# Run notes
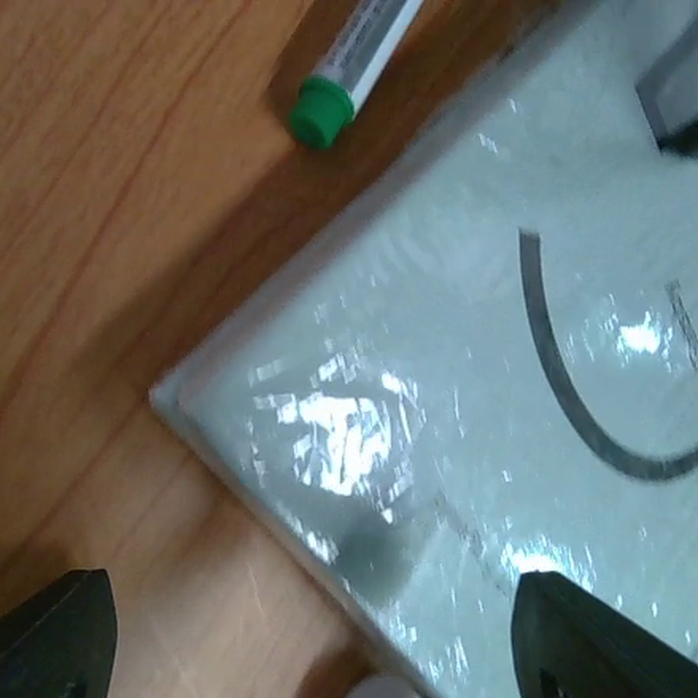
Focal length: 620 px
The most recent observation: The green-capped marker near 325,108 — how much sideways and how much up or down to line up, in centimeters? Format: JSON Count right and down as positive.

{"right_cm": 0.2, "down_cm": -6.9}

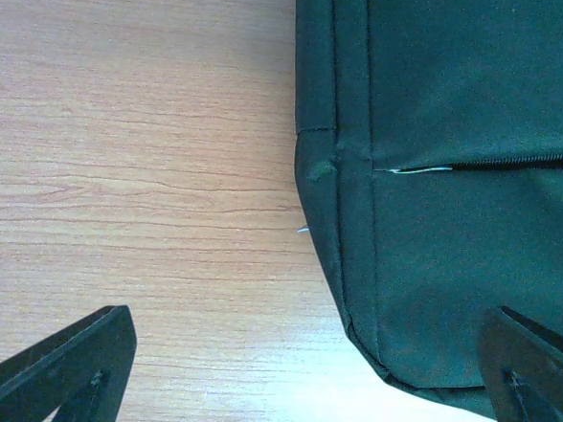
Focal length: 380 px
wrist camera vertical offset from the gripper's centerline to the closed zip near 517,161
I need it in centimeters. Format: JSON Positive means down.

{"down_cm": -0.7}

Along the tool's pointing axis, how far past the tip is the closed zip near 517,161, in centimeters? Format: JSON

{"value_cm": 10.6}

